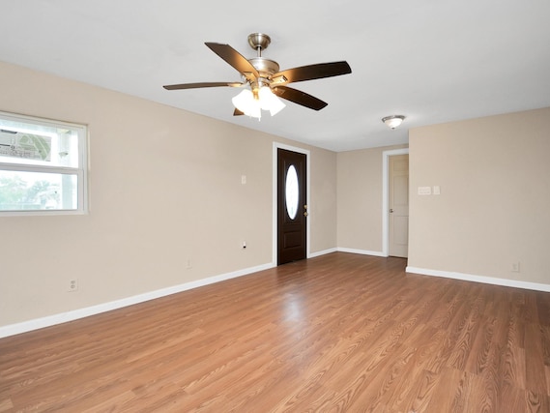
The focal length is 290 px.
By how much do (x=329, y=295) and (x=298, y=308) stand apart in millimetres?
613

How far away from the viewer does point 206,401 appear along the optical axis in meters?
1.74

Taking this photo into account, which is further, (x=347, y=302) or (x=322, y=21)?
(x=347, y=302)

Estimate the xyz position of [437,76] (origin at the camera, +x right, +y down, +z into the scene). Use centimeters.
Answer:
(161, -128, 282)

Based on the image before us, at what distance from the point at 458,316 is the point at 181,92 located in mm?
3874

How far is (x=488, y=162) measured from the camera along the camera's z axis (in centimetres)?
418

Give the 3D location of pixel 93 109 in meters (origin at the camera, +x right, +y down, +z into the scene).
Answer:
(-1.94, -1.03, 3.06)

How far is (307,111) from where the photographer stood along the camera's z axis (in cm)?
386

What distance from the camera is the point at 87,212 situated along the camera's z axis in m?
3.04

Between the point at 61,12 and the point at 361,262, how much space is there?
545 centimetres

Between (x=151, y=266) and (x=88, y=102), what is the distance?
77.5 inches

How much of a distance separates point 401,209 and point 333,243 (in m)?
1.74

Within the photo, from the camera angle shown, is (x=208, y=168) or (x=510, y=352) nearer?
(x=510, y=352)

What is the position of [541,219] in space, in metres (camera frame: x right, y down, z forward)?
(3.62, 0.17, 3.83)

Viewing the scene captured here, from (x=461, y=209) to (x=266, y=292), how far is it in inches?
128

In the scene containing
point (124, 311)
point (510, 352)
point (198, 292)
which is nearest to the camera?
point (510, 352)

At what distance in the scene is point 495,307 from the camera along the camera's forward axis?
3.24 metres

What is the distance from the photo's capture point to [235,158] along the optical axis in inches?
179

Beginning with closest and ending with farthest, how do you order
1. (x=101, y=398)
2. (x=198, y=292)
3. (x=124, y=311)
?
(x=101, y=398), (x=124, y=311), (x=198, y=292)

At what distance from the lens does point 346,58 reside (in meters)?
2.45

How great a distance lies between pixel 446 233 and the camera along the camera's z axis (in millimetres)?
4520

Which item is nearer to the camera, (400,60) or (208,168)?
(400,60)

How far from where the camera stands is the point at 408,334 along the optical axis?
260 cm
